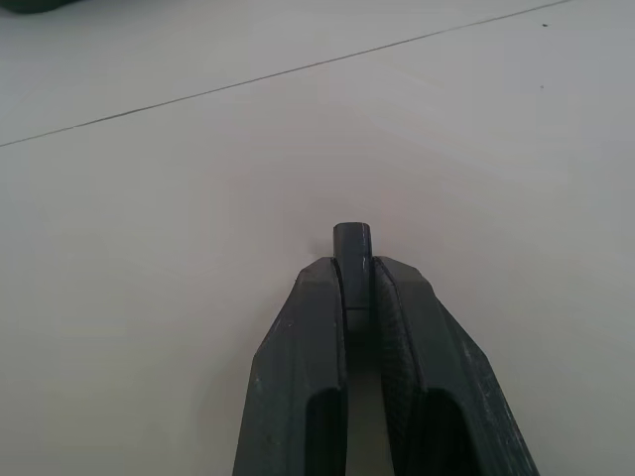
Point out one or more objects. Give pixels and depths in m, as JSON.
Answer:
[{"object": "cap", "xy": [353, 243], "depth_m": 0.096}]

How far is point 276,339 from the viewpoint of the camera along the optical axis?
66 millimetres

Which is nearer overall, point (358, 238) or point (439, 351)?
point (439, 351)

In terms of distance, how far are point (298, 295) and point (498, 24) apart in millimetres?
204

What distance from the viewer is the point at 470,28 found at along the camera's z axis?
0.202 metres

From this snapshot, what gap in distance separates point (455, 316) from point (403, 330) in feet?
0.090

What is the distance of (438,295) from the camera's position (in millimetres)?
93

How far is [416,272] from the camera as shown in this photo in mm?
82

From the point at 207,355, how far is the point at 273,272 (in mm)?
27

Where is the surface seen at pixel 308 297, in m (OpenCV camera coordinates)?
(-0.001, 0.011, 0.074)

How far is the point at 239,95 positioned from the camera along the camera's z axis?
0.165 m

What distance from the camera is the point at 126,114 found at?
0.528 ft

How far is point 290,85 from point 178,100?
0.048 m

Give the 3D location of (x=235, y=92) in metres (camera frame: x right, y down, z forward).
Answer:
(-0.034, -0.062, 0.167)

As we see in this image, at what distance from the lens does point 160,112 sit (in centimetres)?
16.0

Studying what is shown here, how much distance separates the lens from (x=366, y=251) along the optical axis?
95 millimetres
